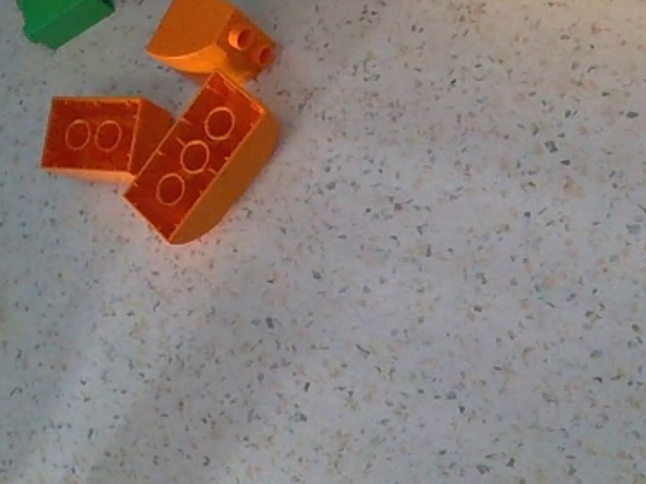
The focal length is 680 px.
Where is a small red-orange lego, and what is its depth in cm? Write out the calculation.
Pixel: (200, 38)
Opposite edges: (165, 15), (262, 69)
Size in the image = √((262 − 165)² + (69 − 15)²) = 111 px
True size ≈ 4.1 cm
Depth = focal length × true size / size in the image = 680 × 4.1 / 111 = 25.1 cm
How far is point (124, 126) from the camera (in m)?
0.273
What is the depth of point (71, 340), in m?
0.295
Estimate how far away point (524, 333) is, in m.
0.230
